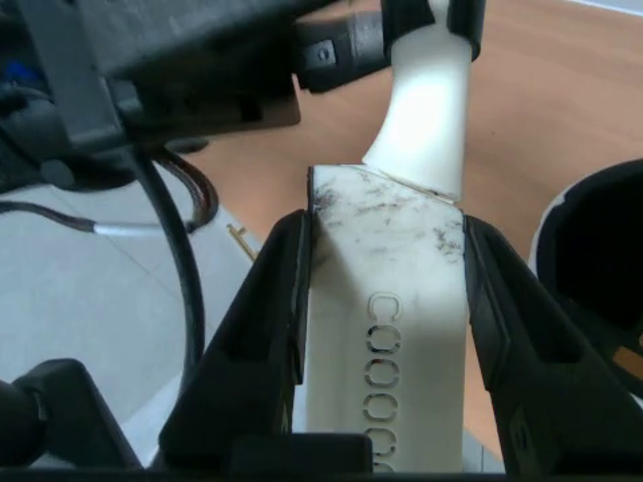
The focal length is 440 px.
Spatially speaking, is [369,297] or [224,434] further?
[369,297]

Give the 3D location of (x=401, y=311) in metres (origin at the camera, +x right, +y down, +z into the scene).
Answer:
(0.022, 0.019, 0.120)

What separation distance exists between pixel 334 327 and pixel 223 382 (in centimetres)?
4.7

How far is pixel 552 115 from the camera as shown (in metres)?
0.556

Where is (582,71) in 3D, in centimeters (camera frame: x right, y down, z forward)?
(36.6, -23.9, 58.9)

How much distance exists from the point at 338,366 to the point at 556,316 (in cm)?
5.8

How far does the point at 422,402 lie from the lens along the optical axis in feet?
0.388

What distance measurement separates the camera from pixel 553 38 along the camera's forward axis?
648 mm

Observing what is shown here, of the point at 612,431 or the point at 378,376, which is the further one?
the point at 378,376

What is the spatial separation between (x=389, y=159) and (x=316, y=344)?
5.5cm

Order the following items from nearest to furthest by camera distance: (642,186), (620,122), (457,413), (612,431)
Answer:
(612,431) → (457,413) → (642,186) → (620,122)

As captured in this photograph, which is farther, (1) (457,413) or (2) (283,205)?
(2) (283,205)

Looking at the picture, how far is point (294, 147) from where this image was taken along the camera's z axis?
667mm

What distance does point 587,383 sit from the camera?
73 millimetres

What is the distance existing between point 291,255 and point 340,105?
0.628 m

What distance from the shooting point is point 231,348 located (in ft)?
0.283

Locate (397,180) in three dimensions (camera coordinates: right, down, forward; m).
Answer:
(0.022, -0.017, 0.125)

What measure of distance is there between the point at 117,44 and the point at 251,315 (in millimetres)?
78

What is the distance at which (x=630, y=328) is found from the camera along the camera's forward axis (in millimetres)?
195

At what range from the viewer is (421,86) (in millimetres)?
123

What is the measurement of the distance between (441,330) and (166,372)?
5.261ft

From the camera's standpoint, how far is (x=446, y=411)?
0.118 m

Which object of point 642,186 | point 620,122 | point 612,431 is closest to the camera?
point 612,431
